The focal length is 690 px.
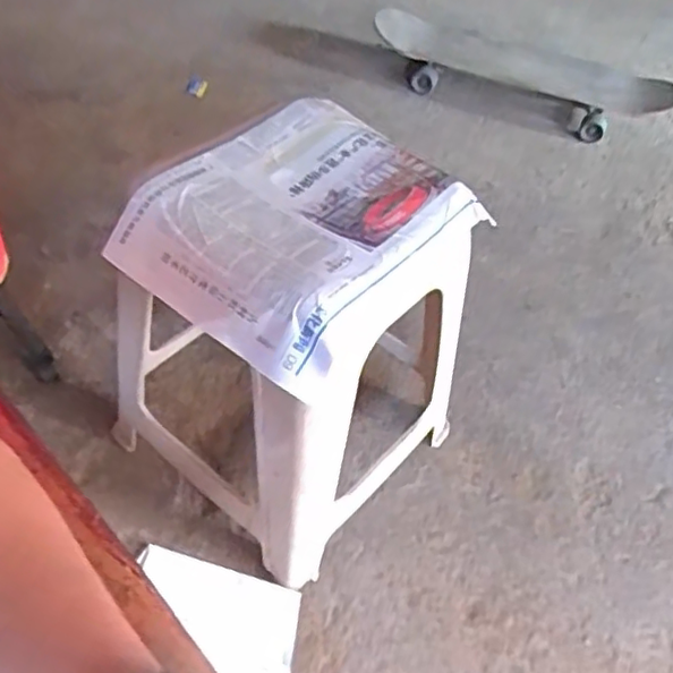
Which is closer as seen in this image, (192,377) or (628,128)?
(192,377)

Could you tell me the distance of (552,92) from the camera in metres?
1.646

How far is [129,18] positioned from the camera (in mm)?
1975

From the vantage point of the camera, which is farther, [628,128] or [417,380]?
[628,128]

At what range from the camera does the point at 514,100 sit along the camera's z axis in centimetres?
167.0

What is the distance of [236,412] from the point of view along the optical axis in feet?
3.484

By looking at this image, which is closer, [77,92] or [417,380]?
[417,380]

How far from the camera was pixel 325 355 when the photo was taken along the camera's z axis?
0.610m

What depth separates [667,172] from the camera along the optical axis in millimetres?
1540

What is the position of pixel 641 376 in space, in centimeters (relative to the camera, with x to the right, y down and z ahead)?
(51.4, 6.8, 116.8)

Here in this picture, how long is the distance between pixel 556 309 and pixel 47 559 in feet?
3.667

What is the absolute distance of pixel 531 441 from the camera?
3.587 ft

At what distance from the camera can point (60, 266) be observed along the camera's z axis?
1.239m

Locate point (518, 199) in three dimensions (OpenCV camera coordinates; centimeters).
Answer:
(40.8, -30.7, 155.7)

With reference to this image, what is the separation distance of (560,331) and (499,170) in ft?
1.579

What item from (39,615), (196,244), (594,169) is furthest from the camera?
(594,169)

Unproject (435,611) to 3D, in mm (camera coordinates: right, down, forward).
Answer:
(129, 358, 904)

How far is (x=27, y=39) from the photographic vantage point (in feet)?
6.439

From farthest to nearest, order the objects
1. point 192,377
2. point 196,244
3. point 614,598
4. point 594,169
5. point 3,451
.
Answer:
point 594,169, point 192,377, point 614,598, point 196,244, point 3,451

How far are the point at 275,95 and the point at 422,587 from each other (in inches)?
46.59

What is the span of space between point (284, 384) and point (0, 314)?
0.657 metres

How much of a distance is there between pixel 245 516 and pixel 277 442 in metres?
0.180

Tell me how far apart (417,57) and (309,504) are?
1297 millimetres
